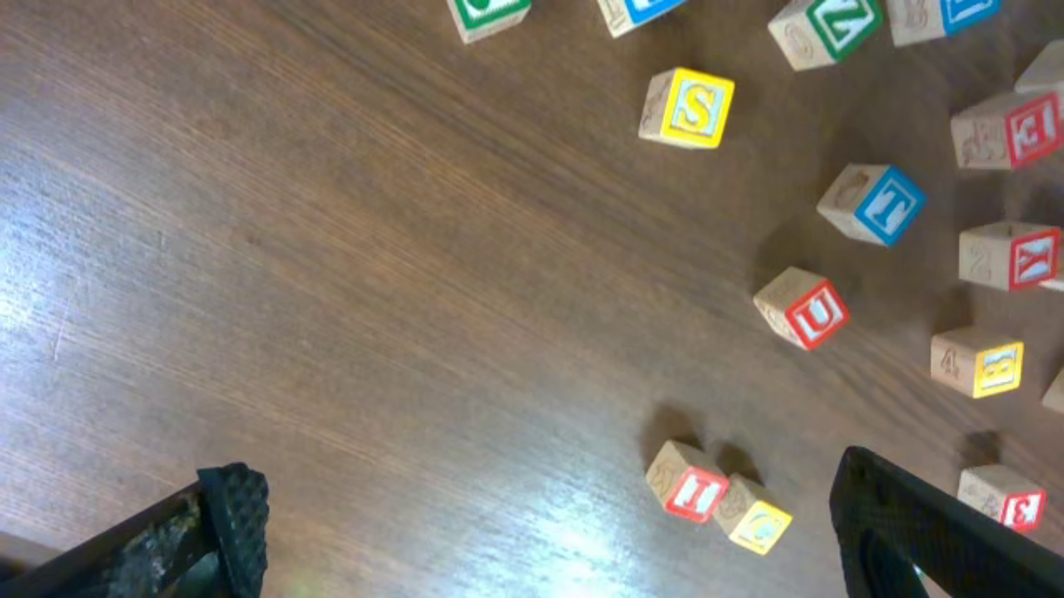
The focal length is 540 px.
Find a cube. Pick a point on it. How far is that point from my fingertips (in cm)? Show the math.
Where the fingertips would meet: pixel (527, 491), depth ~ 9.5 cm
Cube: pixel (873, 200), depth ~ 27.3 cm
Ahead = object depth - fingertip depth = 27.3 - 9.5 = 17.8 cm
Right of the fingertips ~ 17.4 cm
Down from the fingertips ~ -8.5 cm
Distance = sqrt(ahead**2 + right**2 + down**2) = sqrt(17.8**2 + 17.4**2 + (-8.5)**2) = 26.3 cm
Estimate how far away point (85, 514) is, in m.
0.289
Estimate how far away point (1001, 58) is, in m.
0.294
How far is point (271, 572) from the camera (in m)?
0.315
